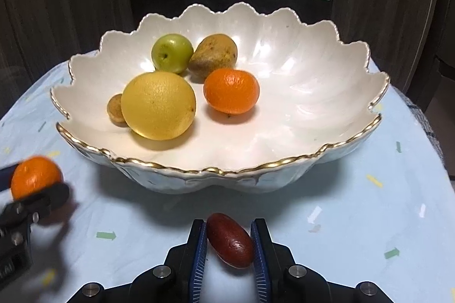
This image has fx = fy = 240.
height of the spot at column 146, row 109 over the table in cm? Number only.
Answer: 4.5
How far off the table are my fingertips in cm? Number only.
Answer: 1.6
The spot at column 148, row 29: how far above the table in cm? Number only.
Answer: 5.7
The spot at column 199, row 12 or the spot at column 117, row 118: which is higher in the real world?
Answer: spot at column 199, row 12
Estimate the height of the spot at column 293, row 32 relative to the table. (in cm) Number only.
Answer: 4.7
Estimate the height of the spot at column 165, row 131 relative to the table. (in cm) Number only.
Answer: 2.8
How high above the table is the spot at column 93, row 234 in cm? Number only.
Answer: 0.0
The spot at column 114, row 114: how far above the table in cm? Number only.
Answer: 2.6
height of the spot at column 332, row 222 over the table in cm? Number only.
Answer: 0.0
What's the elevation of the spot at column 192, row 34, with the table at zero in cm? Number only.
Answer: 3.7
